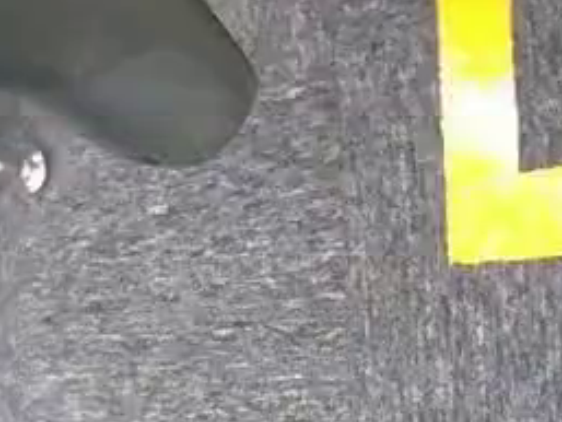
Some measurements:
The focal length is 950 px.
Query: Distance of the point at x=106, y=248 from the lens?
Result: 1.002 meters.
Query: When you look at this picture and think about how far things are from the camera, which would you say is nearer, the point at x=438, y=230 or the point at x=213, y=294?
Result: The point at x=438, y=230.
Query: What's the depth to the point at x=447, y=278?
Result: 0.708 meters.
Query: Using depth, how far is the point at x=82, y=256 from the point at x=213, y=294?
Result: 0.212 meters.
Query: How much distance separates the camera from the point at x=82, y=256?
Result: 1.029 meters.
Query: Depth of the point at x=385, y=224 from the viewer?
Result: 0.753 meters.
